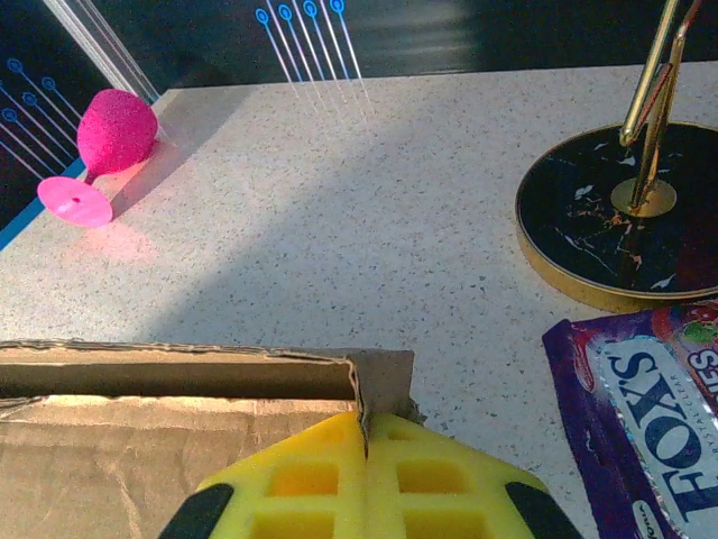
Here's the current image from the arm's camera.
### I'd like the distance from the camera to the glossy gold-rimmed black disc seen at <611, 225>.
I'd estimate 10.7in.

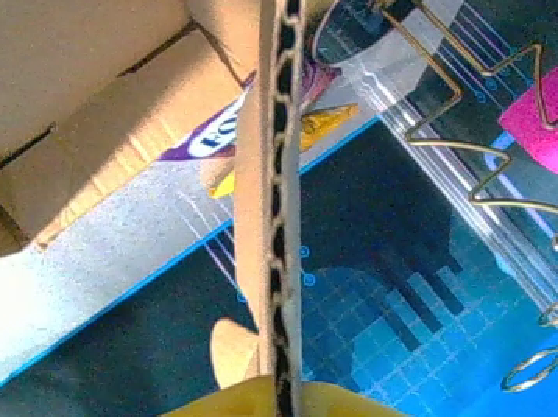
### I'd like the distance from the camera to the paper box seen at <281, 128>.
I'd estimate 2.3in.

